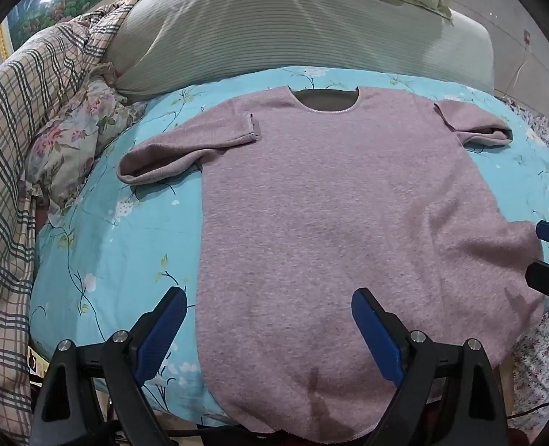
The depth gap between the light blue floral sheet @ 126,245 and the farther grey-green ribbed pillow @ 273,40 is 17.7 centimetres.
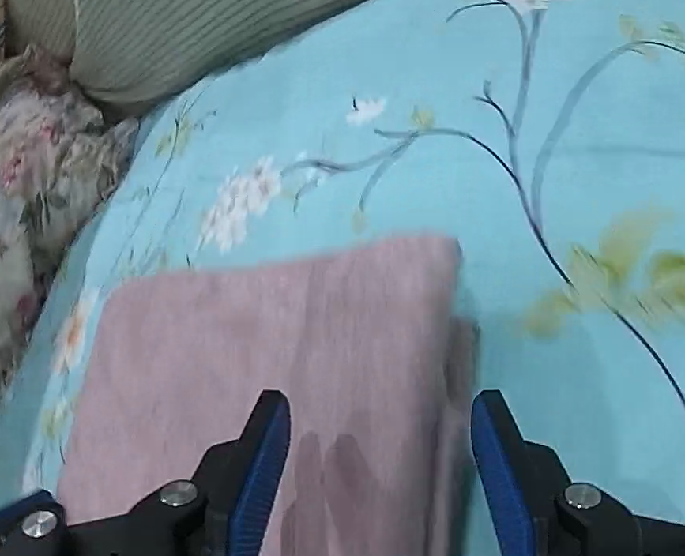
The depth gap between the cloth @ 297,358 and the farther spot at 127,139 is 38.5 centimetres.
